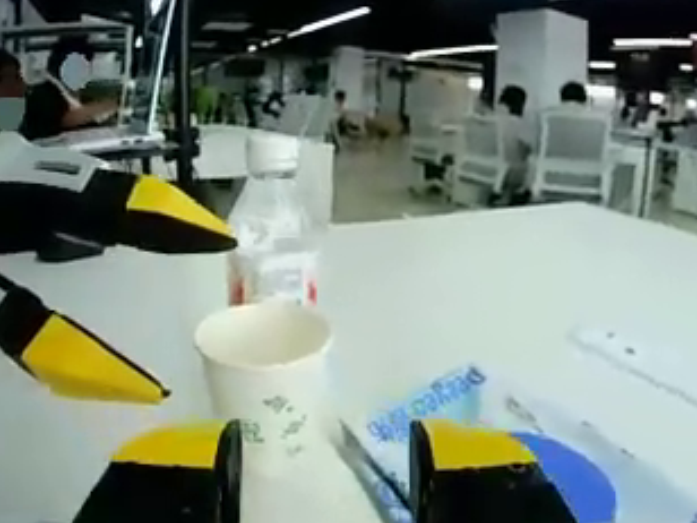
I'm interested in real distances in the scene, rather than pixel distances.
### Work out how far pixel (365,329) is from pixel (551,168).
Somewhere around 106.5 inches.

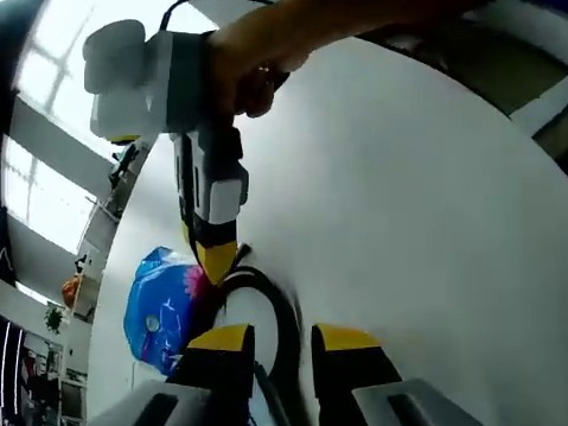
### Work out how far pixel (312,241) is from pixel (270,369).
Somewhere around 4.5 inches.

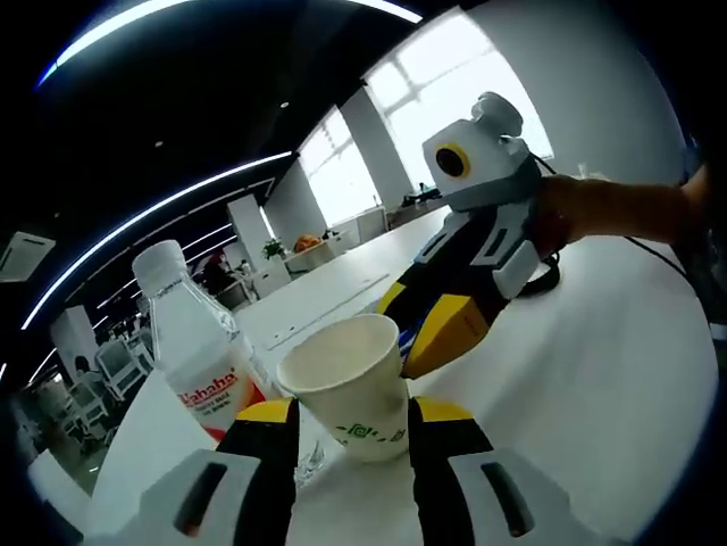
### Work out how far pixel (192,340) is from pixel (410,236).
Somewhere around 33.6 inches.

